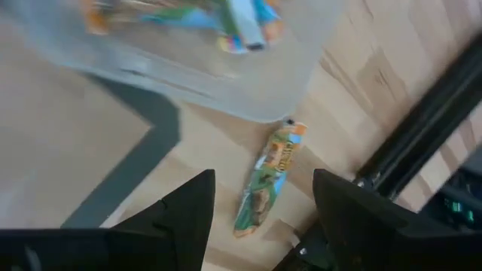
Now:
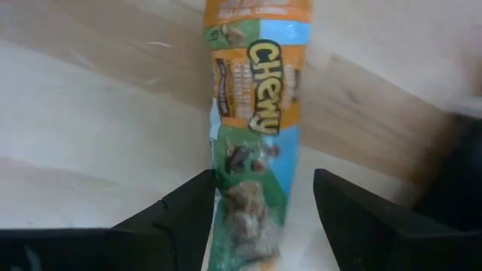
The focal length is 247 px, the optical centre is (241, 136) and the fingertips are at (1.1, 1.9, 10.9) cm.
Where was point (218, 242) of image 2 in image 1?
[243, 213]
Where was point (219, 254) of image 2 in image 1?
[243, 219]
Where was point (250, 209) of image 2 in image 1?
[263, 200]
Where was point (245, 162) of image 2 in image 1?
[266, 180]
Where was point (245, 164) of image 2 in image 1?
[265, 181]
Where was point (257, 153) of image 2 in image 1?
[272, 178]
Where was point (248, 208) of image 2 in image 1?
[262, 199]
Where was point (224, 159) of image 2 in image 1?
[259, 178]
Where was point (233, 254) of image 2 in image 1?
[250, 219]
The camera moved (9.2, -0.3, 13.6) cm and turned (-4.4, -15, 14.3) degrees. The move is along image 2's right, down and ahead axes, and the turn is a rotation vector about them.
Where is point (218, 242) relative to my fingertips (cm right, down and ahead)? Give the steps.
Same point in image 1: (243, 213)
Lens distortion: small
Corrected for the turn = (243, 213) rotated by (4.4, 15, -14.3) degrees = (325, 185)
Parallax in x = 325 - 218 = 107 px
Pixels from centre = 325 - 241 = 84 px
Depth = (focal length * move right - pixels from centre * move ahead) / parallax = (247 * 9.2 - 84 * 13.6) / 107 = (2272.4 - 1142.4) / 107 = 1130 / 107 = 10.6 cm
Right of the camera = (x - centre x) * depth / focal length = (218 - 241) * 10.6 / 247 = -1.0 cm
Down from the camera = (y - centre y) * depth / focal length = (242 - 136) * 10.6 / 247 = 4.5 cm
Offset = (right, down, depth) - fingertips = (-1.0, 4.5, 10.6) - (1.1, 1.9, 10.9) = (-2.1, 2.6, -0.3) cm
Would the fingertips close on that exact spot? no
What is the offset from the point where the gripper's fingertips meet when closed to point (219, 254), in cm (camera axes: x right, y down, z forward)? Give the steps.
Same point in image 1: (243, 219)
Lens distortion: small
Corrected for the turn = (243, 219) rotated by (4.4, 15, -14.3) degrees = (327, 191)
Parallax in x = 327 - 219 = 108 px
Pixels from centre = 327 - 241 = 86 px
Depth = (focal length * move right - pixels from centre * move ahead) / parallax = (247 * 9.2 - 86 * 13.6) / 108 = (2272.4 - 1169.6) / 108 = 1102.8 / 108 = 10.2 cm
Right of the camera = (x - centre x) * depth / focal length = (219 - 241) * 10.2 / 247 = -0.9 cm
Down from the camera = (y - centre y) * depth / focal length = (254 - 136) * 10.2 / 247 = 4.9 cm
Offset = (right, down, depth) - fingertips = (-0.9, 4.9, 10.2) - (1.1, 1.9, 10.9) = (-2.0, 3.0, -0.7) cm
Would the fingertips close on that exact spot? no
